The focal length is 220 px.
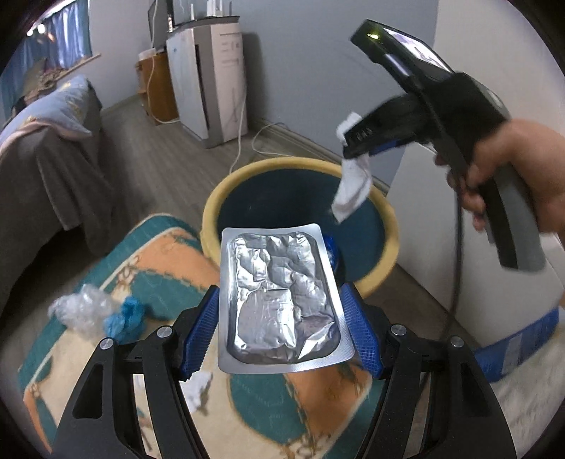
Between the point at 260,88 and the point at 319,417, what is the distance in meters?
1.052

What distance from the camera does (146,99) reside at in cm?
103.6

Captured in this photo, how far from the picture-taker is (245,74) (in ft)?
2.613

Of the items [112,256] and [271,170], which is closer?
[112,256]

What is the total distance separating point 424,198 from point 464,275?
205mm

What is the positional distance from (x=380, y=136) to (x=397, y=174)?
1.070ft

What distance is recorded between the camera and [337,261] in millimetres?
394

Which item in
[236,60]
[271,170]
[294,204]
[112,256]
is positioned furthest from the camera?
[236,60]

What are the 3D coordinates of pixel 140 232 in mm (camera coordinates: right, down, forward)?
(-216, -2, 279)

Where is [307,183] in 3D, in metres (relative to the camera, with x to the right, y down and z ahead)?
(0.043, -0.087, 0.375)

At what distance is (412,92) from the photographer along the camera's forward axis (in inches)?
3.76

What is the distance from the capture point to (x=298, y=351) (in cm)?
9.6

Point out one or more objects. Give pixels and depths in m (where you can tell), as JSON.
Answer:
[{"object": "towel", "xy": [353, 186], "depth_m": 0.204}, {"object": "bed", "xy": [46, 158]}, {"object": "yellow-rimmed dark bin", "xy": [212, 208], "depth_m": 0.269}, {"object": "patterned rug", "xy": [159, 261], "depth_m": 0.253}, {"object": "silver foil blister pack", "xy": [279, 300], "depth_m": 0.109}, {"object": "blue wad", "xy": [125, 318], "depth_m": 0.171}]

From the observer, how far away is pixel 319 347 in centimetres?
9.7

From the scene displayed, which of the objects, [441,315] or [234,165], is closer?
[441,315]

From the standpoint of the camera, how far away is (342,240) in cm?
40.1

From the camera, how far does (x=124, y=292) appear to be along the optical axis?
8.71 inches

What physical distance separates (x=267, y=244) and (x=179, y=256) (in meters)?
0.181
